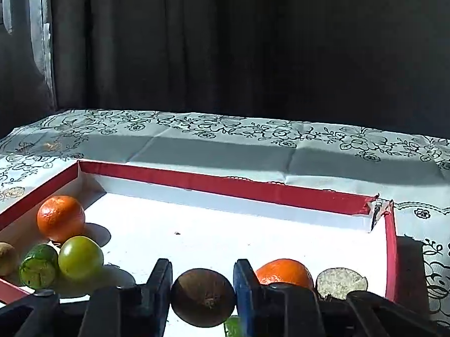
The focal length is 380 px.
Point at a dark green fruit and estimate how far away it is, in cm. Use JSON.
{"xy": [39, 265], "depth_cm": 25.3}
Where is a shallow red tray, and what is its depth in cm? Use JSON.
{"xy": [240, 187], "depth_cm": 34.8}
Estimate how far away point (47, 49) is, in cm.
70.6
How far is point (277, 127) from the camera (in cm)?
58.2
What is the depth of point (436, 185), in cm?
39.1
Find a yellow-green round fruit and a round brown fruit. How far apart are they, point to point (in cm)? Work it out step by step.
Yellow-green round fruit: pixel (80, 257), depth ≈ 25.9 cm
Round brown fruit: pixel (202, 297), depth ≈ 11.4 cm
Offset in the image plane ≈ 9.0 cm
Depth offset = 25.9 − 11.4 = 14.5 cm
Straight-line distance = √(offset in the image plane² + depth offset²) = √(9.0² + 14.5²) = 17.1 cm
